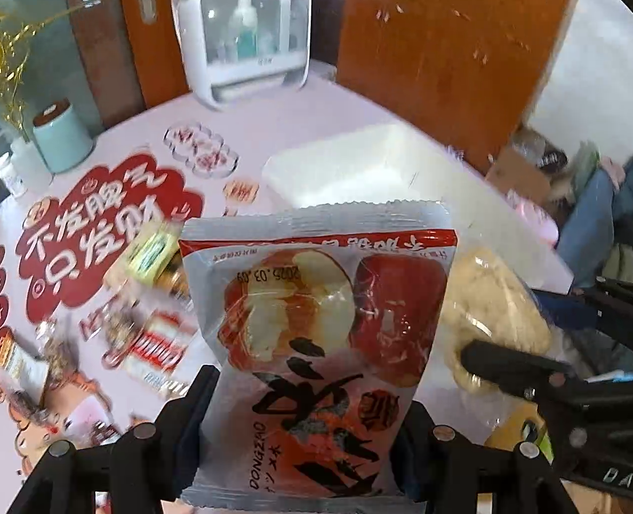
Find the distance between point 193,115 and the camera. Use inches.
22.5 inches.
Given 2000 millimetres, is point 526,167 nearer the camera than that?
Yes.
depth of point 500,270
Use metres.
0.128 metres.
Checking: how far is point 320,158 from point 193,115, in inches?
14.0 inches.
